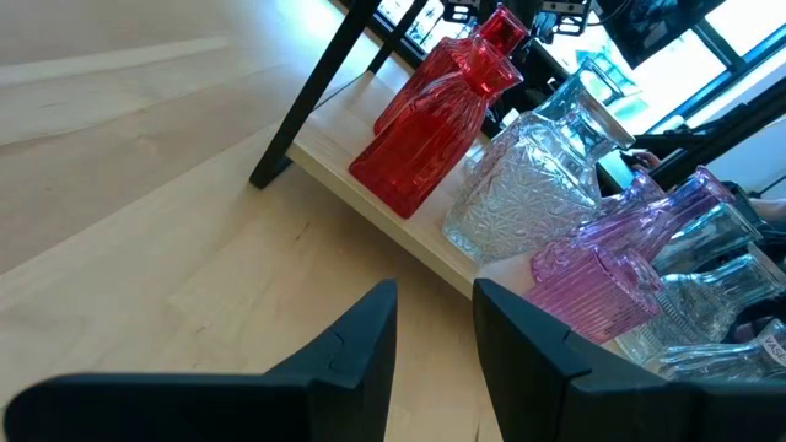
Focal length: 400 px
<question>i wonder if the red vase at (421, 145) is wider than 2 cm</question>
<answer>Yes</answer>
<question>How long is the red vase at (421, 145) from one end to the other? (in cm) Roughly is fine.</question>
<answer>11 cm</answer>
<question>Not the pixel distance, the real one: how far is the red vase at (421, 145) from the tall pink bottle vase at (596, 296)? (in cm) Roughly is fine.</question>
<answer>15 cm</answer>
